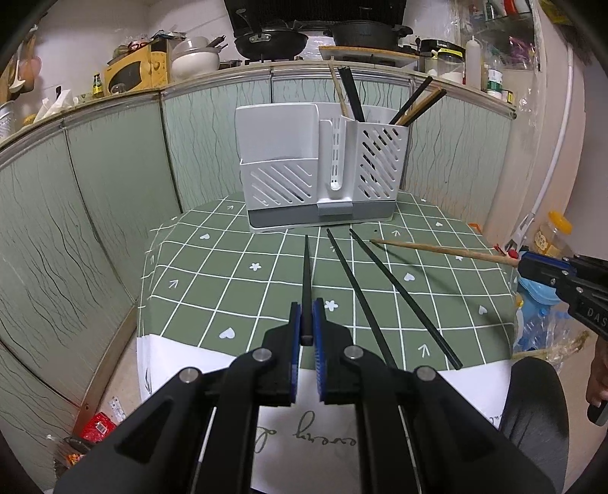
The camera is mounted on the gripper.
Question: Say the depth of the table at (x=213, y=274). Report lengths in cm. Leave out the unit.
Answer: 27.4

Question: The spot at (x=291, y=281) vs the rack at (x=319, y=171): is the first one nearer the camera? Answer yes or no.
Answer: Yes.

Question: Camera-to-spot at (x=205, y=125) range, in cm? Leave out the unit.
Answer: 69.4

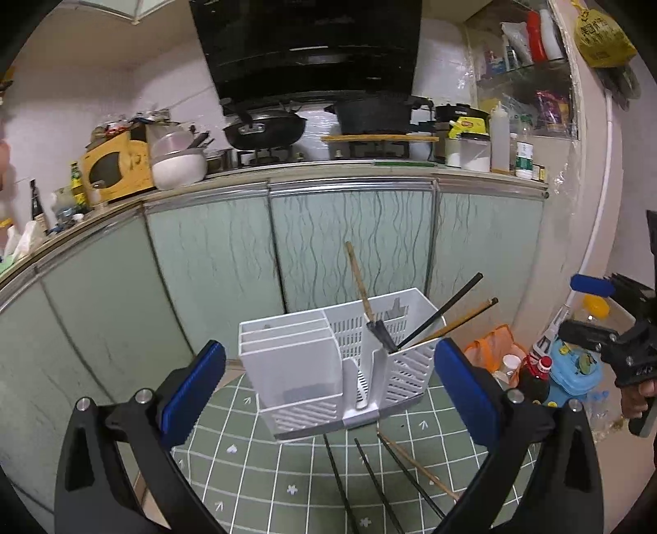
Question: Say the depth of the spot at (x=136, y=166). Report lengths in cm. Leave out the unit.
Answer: 73.4

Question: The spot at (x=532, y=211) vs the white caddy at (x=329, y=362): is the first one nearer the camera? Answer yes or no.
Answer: No.

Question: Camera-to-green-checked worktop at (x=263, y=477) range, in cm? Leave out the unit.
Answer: 25.6

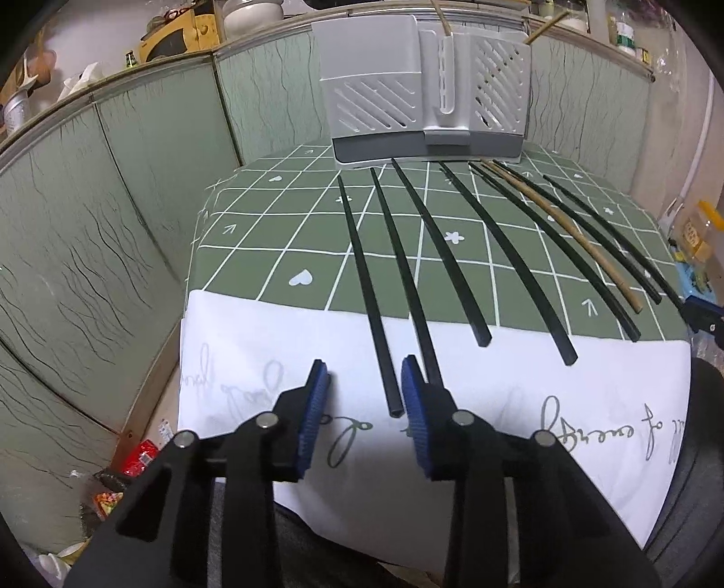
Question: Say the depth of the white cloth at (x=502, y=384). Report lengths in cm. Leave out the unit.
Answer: 11.5

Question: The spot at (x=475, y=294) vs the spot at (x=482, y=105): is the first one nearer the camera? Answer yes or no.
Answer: Yes.

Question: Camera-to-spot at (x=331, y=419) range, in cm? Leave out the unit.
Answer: 11.2

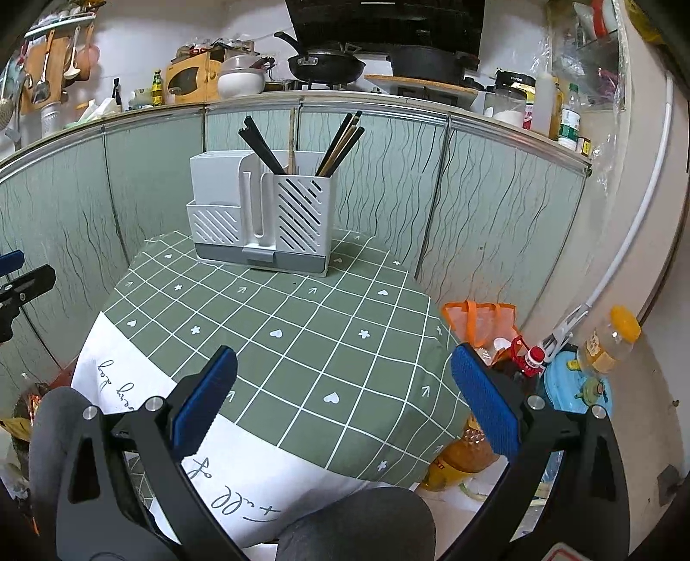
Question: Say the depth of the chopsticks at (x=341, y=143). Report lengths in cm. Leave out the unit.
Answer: 28.1

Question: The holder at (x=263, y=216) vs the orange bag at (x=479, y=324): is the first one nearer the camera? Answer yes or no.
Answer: Yes.

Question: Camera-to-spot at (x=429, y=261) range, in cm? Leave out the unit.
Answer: 78.7

